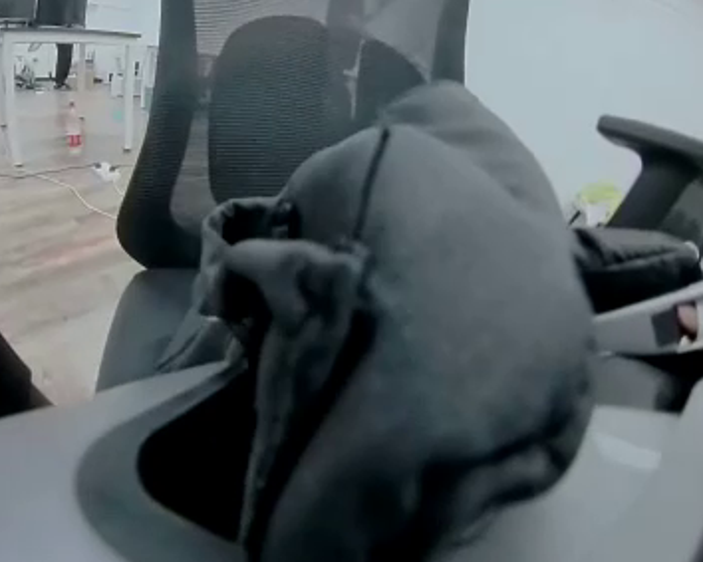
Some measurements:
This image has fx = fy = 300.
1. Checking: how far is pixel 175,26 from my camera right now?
The depth is 18.9 cm.
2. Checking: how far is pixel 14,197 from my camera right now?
The depth is 73.4 cm.
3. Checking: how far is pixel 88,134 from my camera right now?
The depth is 144.7 cm.
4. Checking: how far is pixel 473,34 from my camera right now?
The depth is 183.4 cm.
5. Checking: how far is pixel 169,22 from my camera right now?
The depth is 18.4 cm.
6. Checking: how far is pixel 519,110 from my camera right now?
The depth is 197.2 cm.
